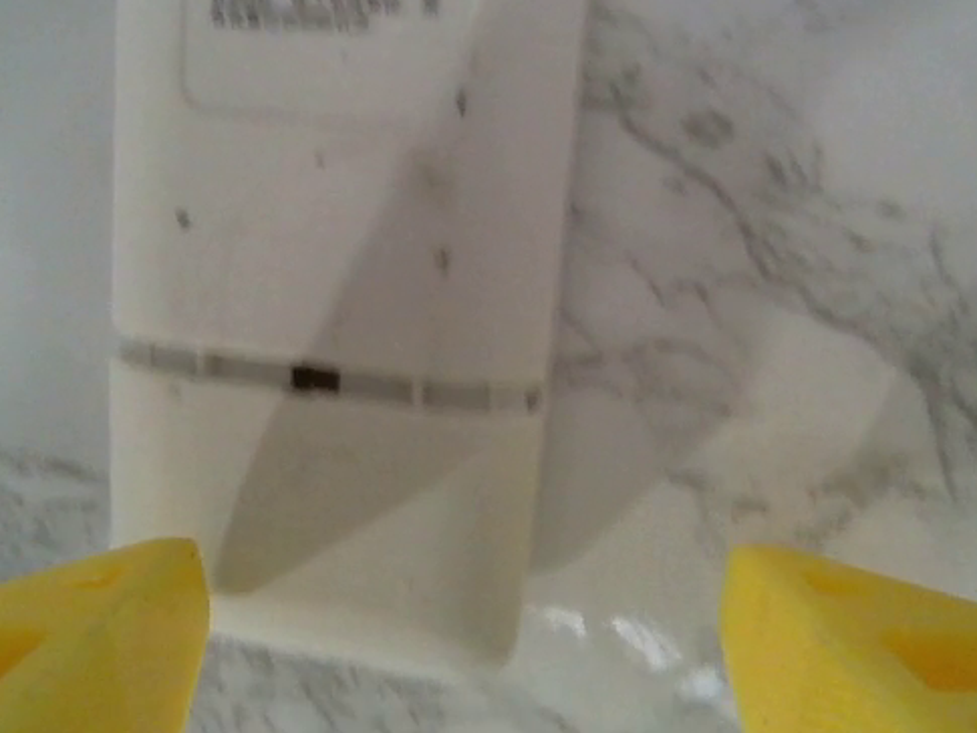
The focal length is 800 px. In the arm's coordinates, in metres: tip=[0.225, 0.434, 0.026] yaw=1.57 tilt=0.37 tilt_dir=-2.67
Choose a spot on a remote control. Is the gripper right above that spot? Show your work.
Remote control: pixel (349, 190)
Going straight down, the gripper lands at: (464, 582)
Error right in the picture ≈ -0.011 m
Error up in the picture ≈ 0.045 m
Picture right, in the arm's axes = (cos(yaw), sin(yaw)) = (cos(1.57), sin(1.57)) = (0.001, 1.000)
Picture up, in the arm's axes = (-sin(yaw), cos(yaw)) = (-1.000, 0.001)
Move = error right × picture right + error up × picture up = -0.011 × (0.001, 1.000) + 0.045 × (-1.000, 0.001) = (-0.045, -0.011) m
New position = tip + move = (0.225, 0.434) + (-0.045, -0.011) = (0.180, 0.423) m
Distance to move = √((-0.045)² + (-0.011)²) = 0.046 m
Lined up (within 0.02 m)? 0.046 ≥ 0.02, so no
